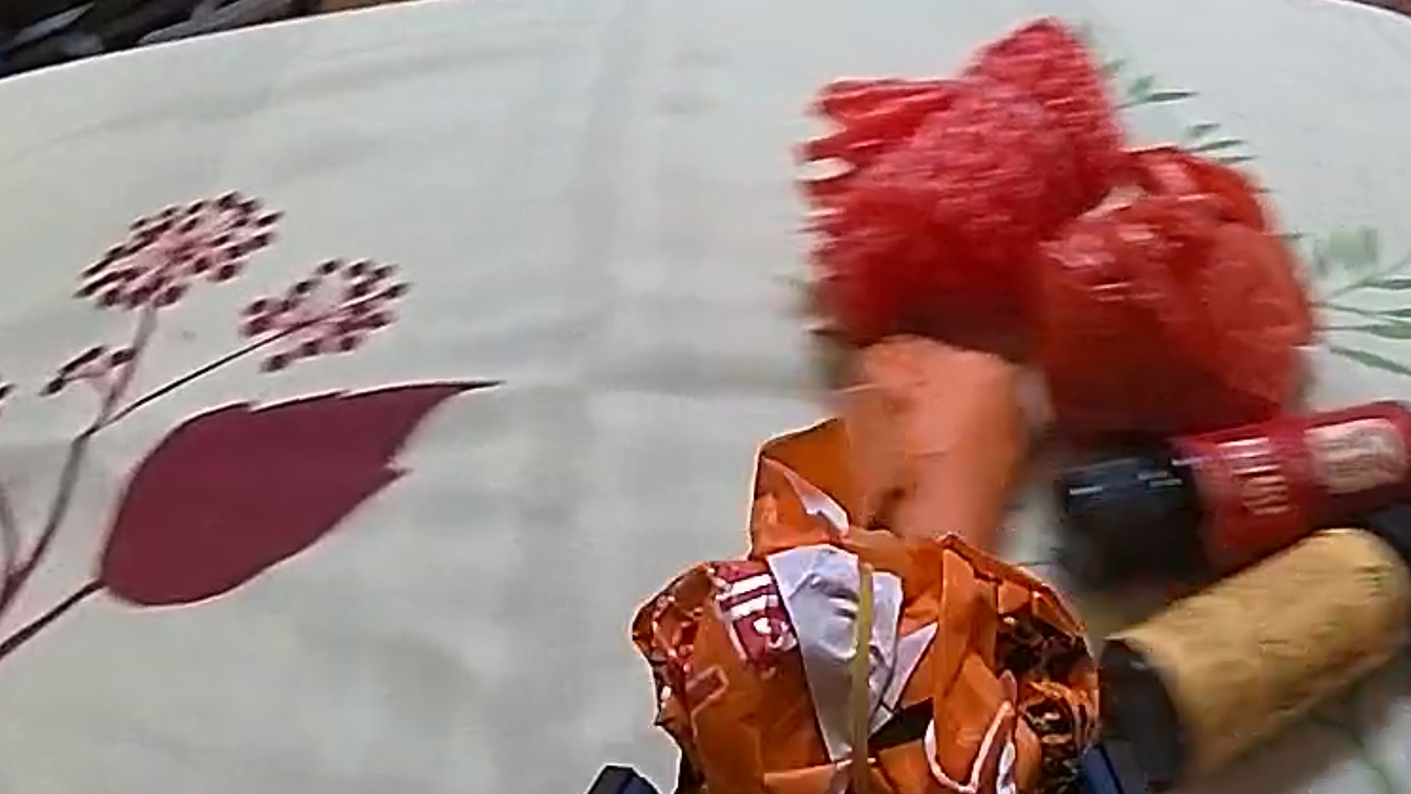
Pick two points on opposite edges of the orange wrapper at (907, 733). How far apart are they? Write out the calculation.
Real size ≈ 4.0 cm
Edge pixels: (677, 742), (1095, 726)
Apparent size = √((1095 − 677)² + (742 − 726)²) = 418 px
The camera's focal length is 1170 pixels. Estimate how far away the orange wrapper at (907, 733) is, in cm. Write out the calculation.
Distance from the camera = focal length × real size / apparent size = 1170 × 4.0 / 418 = 11.2 cm
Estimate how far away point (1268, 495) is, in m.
0.180
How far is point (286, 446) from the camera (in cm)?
21.0
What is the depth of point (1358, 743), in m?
0.169
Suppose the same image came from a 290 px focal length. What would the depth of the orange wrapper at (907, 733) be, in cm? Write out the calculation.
Distance from the camera = focal length × real size / apparent size = 290 × 4.0 / 418 = 2.8 cm
